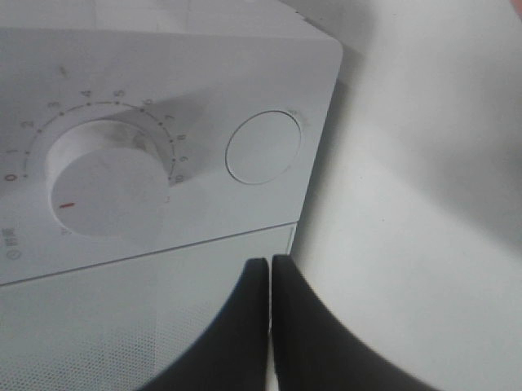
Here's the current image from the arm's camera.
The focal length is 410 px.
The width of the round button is 0.03 metres.
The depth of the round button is 0.17 metres.
